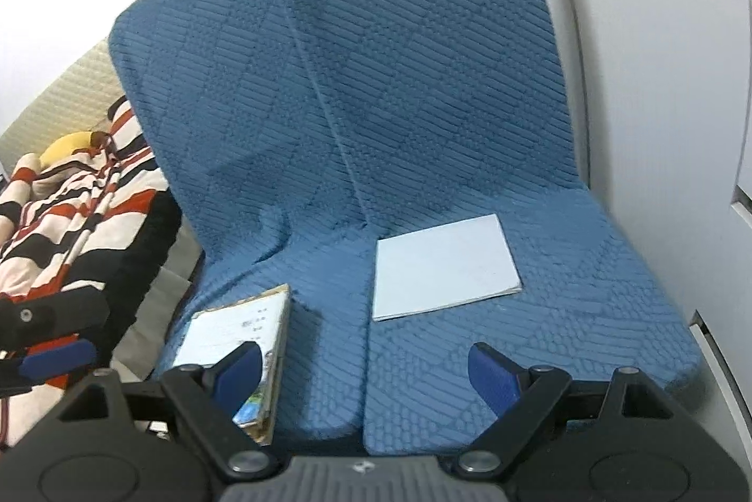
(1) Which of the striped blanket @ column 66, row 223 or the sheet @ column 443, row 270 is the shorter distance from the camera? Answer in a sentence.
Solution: In the comparison between the striped blanket @ column 66, row 223 and the sheet @ column 443, row 270, the closer to the camera is the sheet.
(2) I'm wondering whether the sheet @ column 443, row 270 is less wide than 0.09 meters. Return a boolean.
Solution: False
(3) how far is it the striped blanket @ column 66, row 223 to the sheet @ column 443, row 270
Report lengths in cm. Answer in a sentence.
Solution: Taking depth into account, the striped blanket @ column 66, row 223 and the sheet @ column 443, row 270 are 93 centimeters apart.
